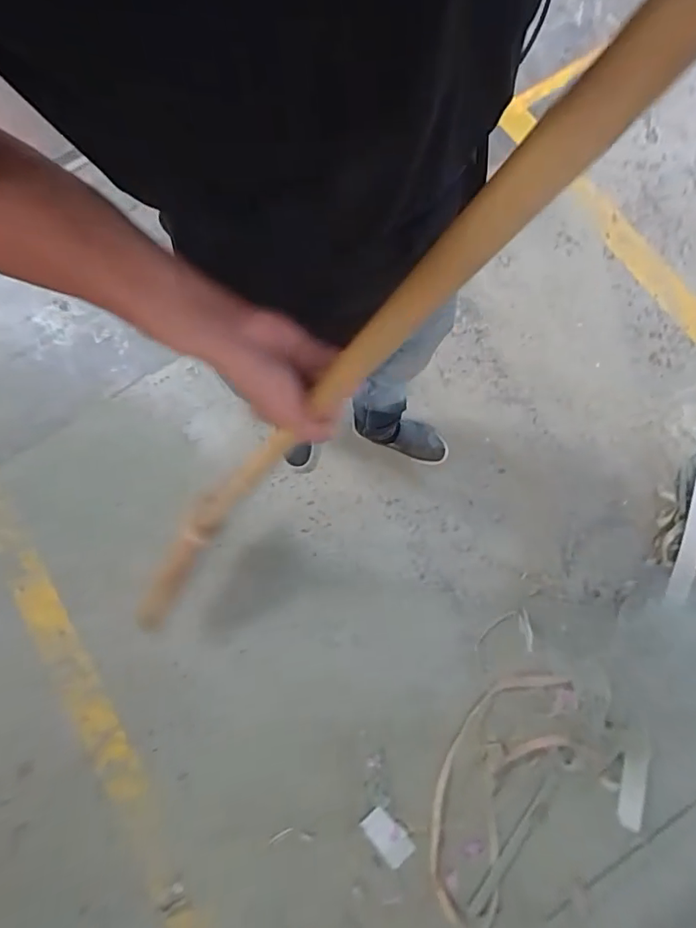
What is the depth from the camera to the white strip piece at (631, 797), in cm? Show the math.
Edges: (640, 751), (629, 831)
True size parallel to the image plane ≈ 17.7 cm
Apparent size = sqrt((640 - 629)^2 + (831 - 751)^2) = 81 px
Focal length ≈ 490 px
Distance = focal length * true size / apparent size = 490 * 17.7 / 81 = 107.1 cm
